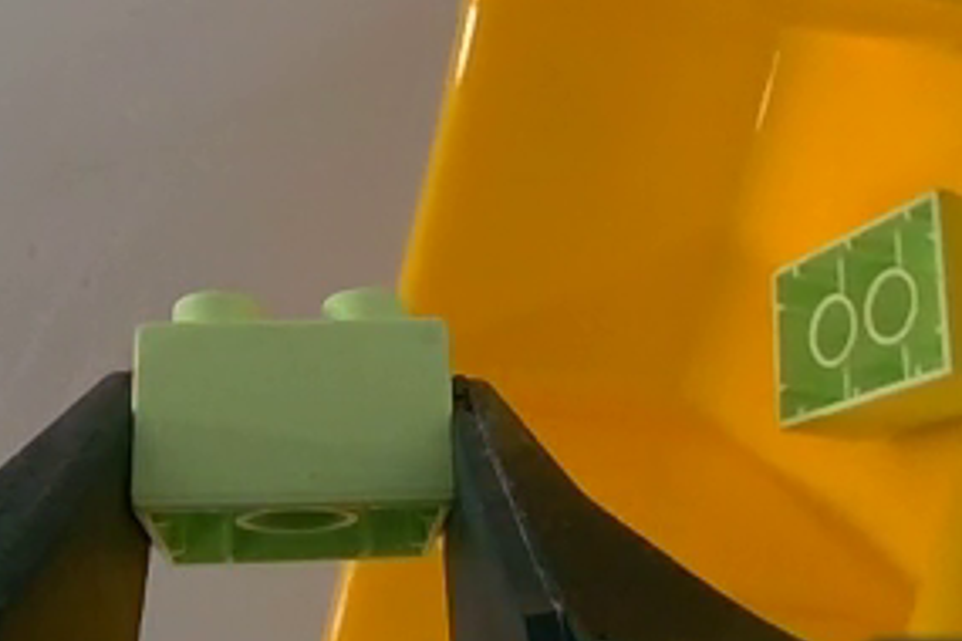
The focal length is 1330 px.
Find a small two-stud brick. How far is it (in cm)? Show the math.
Location: (291, 430)
Edges: (133, 431), (450, 431)
Apparent size = 450 - 133 = 317 px
Physical size: about 3.1 cm
Depth = focal length * physical size / apparent size = 1330 * 3.1 / 317 = 13.0 cm
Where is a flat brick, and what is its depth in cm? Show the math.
Location: (886, 315)
Edges: (874, 217), (887, 426)
Apparent size = sqrt((887 - 874)^2 + (426 - 217)^2) = 209 px
Physical size: about 3.6 cm
Depth = focal length * physical size / apparent size = 1330 * 3.6 / 209 = 22.9 cm
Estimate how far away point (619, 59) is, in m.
0.30
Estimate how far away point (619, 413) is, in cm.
32.0
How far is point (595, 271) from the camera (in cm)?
31.7
